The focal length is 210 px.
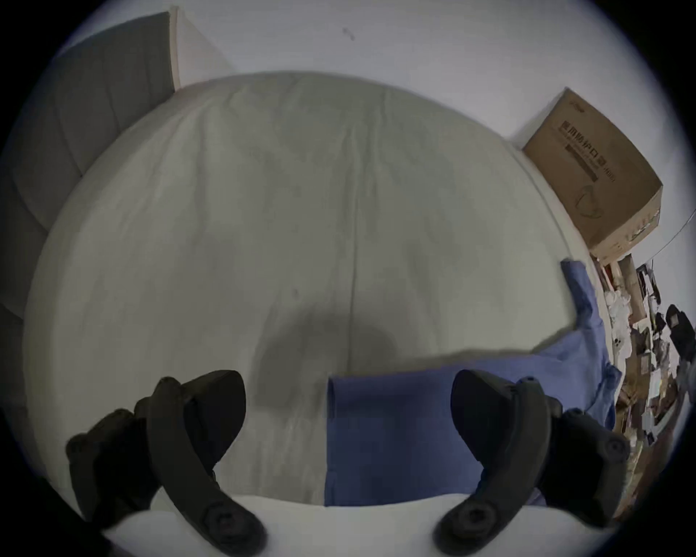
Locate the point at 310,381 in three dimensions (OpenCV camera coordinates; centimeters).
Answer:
(-2.1, 5.7, 10.4)

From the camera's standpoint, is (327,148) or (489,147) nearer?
(327,148)

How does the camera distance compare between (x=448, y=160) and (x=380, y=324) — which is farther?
(x=448, y=160)

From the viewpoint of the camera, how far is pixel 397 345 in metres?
0.123

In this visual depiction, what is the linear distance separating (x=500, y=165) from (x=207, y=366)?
582 mm

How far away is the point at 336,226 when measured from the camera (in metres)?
0.154

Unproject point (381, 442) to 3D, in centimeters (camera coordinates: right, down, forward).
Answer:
(1.9, 9.5, 9.5)

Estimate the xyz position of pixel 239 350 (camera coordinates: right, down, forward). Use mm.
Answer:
(-62, 40, 103)

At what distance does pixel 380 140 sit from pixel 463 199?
13.4 centimetres

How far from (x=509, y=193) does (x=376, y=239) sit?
1.061 ft

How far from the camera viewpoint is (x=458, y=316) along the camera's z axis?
142mm

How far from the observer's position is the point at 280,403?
0.096 m

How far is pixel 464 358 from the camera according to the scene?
12.8cm

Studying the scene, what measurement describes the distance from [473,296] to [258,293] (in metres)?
0.165

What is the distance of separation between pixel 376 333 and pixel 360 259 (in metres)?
0.053

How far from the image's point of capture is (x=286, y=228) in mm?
144

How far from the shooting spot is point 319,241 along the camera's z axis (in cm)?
14.4

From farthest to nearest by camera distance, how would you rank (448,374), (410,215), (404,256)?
(410,215)
(404,256)
(448,374)

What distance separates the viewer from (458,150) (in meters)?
0.294

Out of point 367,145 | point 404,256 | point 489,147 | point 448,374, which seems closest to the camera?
point 448,374

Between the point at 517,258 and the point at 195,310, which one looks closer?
the point at 195,310

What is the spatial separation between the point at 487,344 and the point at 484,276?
6.5cm

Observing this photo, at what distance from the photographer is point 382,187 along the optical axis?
0.187m
